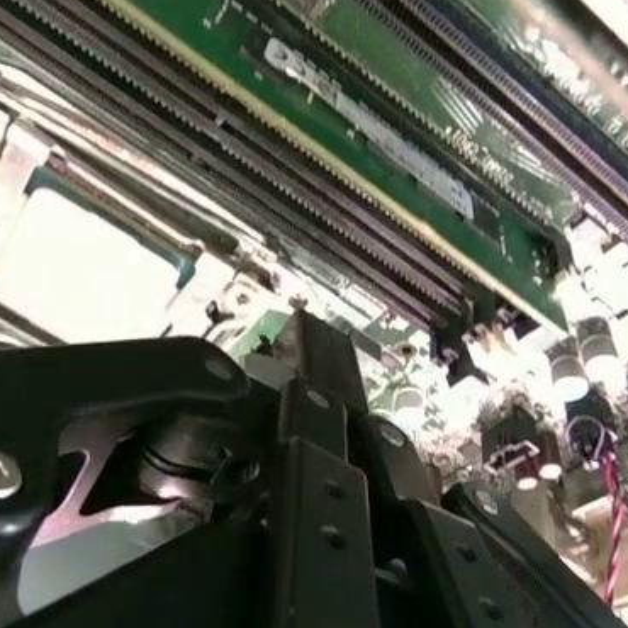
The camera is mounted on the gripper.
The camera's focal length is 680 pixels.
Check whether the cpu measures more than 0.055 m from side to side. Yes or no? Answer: No.
